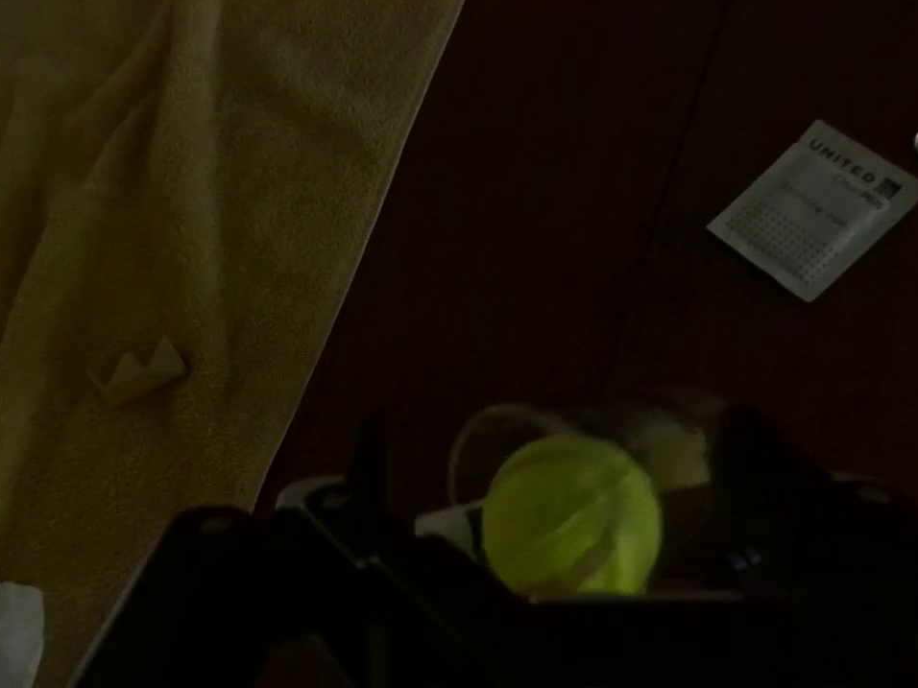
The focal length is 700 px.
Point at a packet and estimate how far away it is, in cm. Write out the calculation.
Pixel: (831, 195)
Edge pixels: (758, 266), (875, 154)
Size in pixels = √((875 − 758)² + (266 − 154)²) = 162 px
True size ≈ 7.9 cm
Distance from the camera = focal length × true size ÷ size in pixels = 700 × 7.9 ÷ 162 = 34.1 cm
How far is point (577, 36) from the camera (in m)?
0.43
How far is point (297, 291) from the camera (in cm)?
44.0
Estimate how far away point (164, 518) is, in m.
0.41
